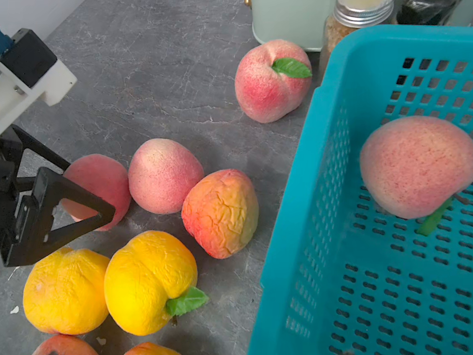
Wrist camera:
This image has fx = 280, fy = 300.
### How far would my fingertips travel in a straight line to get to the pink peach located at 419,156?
19.8cm.

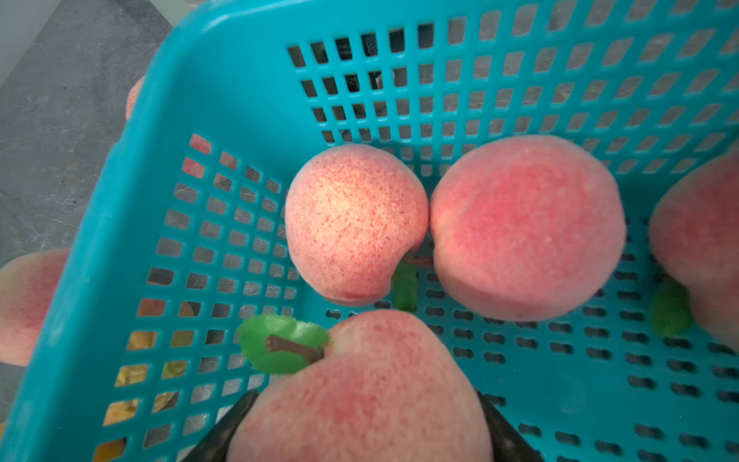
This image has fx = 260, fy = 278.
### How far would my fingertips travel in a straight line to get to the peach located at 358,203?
6.1cm.

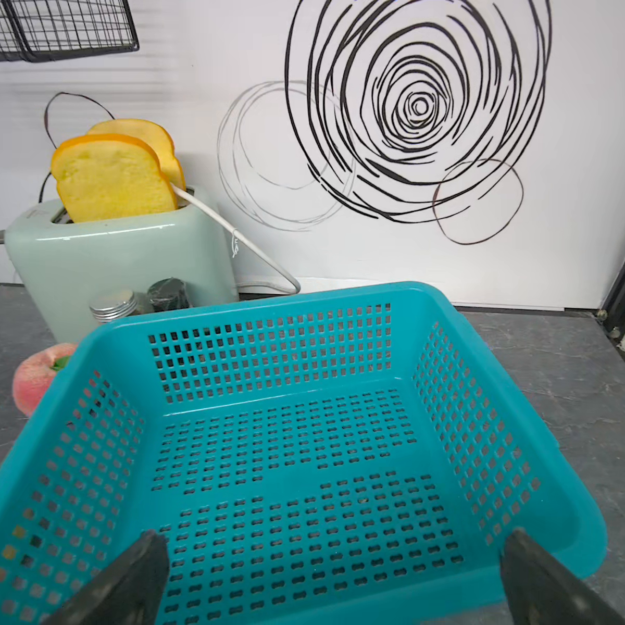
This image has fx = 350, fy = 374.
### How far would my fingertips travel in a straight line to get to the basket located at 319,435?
27.0cm.

